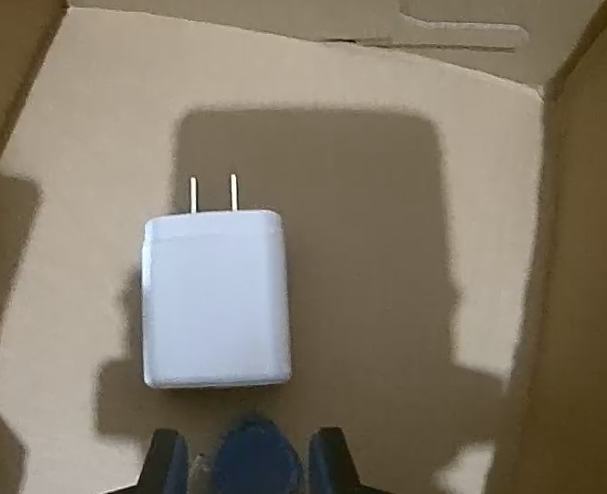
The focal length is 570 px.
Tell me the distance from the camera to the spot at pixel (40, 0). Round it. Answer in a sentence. The camera is separated from the spot at pixel (40, 0) by 0.19 m.
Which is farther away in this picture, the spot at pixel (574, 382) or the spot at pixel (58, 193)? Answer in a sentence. Of the spot at pixel (574, 382) and the spot at pixel (58, 193), the camera is farther from the spot at pixel (58, 193).
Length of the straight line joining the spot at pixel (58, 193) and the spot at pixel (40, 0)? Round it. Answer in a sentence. A straight line from the spot at pixel (58, 193) to the spot at pixel (40, 0) would be 0.08 m long.
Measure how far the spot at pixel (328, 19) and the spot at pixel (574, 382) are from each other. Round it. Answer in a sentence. Between the spot at pixel (328, 19) and the spot at pixel (574, 382), the distance is 0.15 m.
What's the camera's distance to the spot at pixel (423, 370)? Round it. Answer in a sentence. The distance from the camera to the spot at pixel (423, 370) is 0.17 m.
